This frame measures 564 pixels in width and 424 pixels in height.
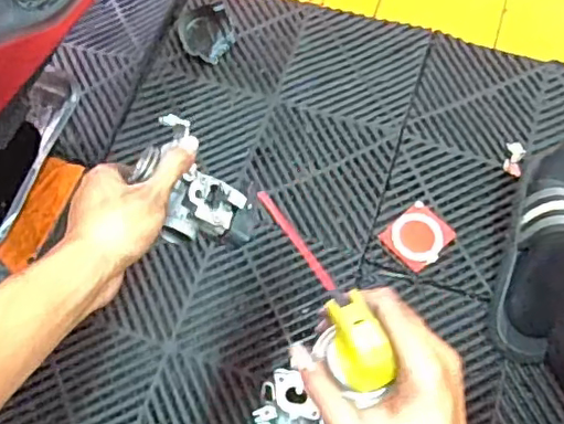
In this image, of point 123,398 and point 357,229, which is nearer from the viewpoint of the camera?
point 123,398

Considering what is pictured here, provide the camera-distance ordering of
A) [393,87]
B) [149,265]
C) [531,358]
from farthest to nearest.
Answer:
[393,87] > [149,265] > [531,358]

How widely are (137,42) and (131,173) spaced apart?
0.56 metres

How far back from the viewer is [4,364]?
1.109ft

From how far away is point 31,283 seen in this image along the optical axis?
1.213ft

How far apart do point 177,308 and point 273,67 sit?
41.3 cm

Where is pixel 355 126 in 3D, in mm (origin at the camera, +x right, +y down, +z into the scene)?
(112, -130, 953)

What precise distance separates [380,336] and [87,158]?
0.68 meters

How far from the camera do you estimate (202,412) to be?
791mm

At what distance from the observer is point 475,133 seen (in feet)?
3.09

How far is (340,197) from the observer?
904 mm

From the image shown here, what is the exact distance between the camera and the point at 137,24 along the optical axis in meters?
1.03

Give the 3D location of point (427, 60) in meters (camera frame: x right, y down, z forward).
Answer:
(0.231, -0.241, 0.992)

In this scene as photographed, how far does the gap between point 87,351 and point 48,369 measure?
0.05 m

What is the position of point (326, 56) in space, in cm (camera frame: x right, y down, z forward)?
(7.2, -25.3, 101.5)

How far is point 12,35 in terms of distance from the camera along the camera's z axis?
0.58m

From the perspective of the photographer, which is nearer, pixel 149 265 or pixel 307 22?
pixel 149 265

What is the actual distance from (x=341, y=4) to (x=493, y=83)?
28.5 centimetres

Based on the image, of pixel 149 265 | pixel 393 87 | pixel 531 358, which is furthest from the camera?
pixel 393 87

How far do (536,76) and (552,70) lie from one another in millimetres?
28

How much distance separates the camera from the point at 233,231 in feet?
1.72

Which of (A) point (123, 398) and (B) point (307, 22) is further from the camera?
(B) point (307, 22)

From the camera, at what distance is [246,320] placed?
83.5 cm
